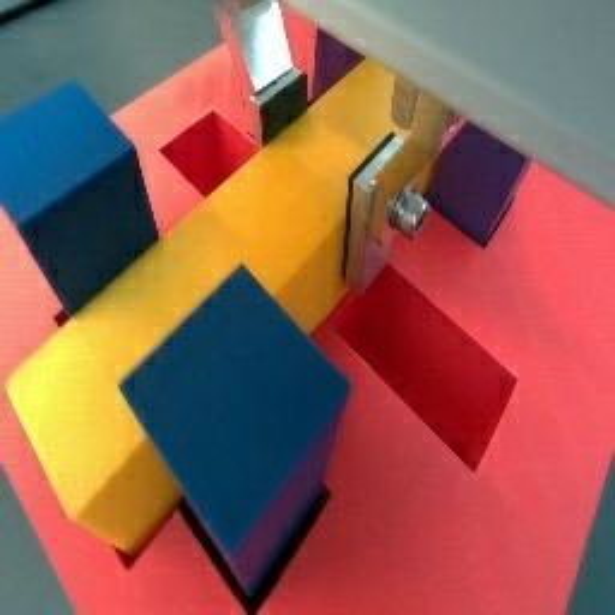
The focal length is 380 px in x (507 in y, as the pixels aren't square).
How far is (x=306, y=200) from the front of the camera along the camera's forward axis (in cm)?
11.9

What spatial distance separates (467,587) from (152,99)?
205mm

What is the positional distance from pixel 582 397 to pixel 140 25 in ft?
1.21

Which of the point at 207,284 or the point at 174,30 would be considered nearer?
the point at 207,284

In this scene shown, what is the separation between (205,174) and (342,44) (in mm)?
88

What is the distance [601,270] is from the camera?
15.6 centimetres

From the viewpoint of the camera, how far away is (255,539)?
6.4 centimetres

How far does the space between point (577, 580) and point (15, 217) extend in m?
0.22

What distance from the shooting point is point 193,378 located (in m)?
0.07

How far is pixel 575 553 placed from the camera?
108 millimetres

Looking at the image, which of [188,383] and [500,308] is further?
[500,308]

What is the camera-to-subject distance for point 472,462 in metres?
0.13

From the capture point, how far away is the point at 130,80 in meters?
0.29

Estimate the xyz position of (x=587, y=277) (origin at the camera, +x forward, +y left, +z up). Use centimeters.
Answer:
(15.5, -11.9, 0.9)

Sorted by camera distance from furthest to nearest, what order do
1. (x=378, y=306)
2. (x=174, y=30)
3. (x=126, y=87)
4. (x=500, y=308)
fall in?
1. (x=174, y=30)
2. (x=126, y=87)
3. (x=378, y=306)
4. (x=500, y=308)

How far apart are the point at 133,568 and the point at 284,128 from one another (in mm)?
115

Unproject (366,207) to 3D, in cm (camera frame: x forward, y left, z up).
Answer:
(10.9, -1.9, 2.2)

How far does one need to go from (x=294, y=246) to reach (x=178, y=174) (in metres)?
0.08

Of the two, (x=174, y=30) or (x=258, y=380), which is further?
(x=174, y=30)

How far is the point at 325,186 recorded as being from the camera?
122mm

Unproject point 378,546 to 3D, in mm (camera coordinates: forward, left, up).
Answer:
(106, -22, -51)

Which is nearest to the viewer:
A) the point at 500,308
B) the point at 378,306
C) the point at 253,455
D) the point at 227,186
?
the point at 253,455

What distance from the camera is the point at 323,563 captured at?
10.4 cm
